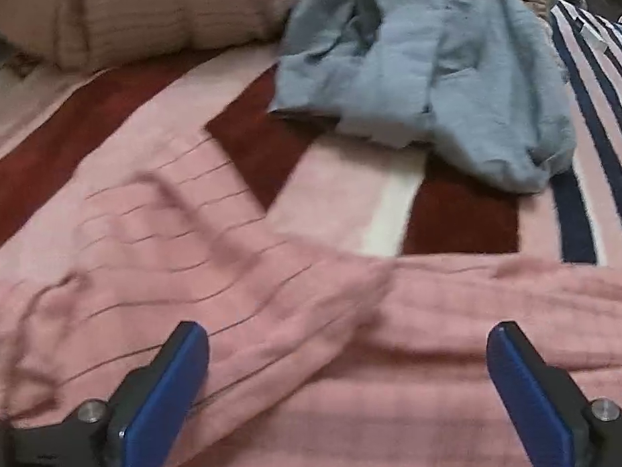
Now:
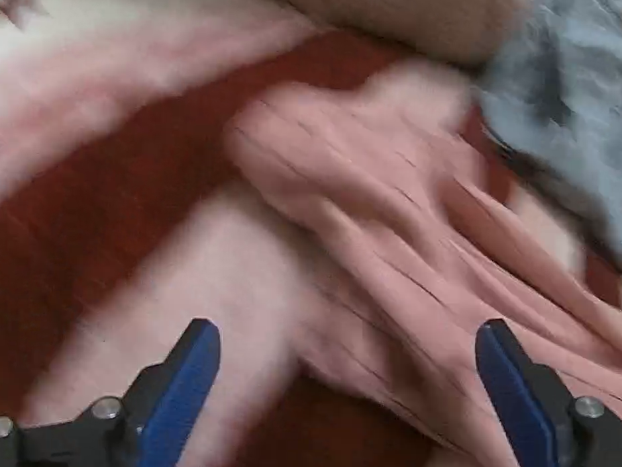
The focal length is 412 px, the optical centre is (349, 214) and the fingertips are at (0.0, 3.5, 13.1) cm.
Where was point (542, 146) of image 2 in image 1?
[316, 91]
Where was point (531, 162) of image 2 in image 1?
[315, 114]
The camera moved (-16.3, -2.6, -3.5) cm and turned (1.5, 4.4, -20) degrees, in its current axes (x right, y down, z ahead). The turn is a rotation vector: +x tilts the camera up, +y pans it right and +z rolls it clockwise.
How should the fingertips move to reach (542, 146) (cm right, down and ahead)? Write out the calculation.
Match in image 1: (316, 91)
Lens distortion: too large to triangulate
Estimated depth ≈ 29.5 cm
Right of the camera ≈ 15.2 cm
Down from the camera ≈ -5.3 cm
From the fingertips = (right, down, depth) − fingertips = (15.2, -5.3, 29.5) − (0.0, 3.5, 13.1) = (15.2, -8.8, 16.4) cm
Between the fingers? no
